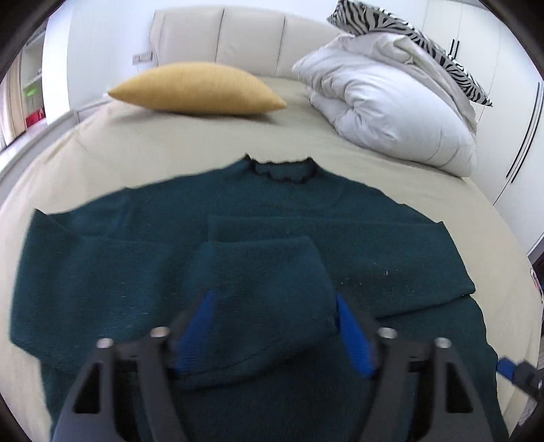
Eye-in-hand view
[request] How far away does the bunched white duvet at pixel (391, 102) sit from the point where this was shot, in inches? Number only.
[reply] 12.9
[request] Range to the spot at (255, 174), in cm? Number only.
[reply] 25.6
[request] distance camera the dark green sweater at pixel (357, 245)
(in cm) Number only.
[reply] 20.3
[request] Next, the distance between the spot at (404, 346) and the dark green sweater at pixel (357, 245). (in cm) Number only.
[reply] 14.9
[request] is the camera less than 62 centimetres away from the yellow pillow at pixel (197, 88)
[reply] yes
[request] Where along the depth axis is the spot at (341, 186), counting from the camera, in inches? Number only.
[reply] 10.5
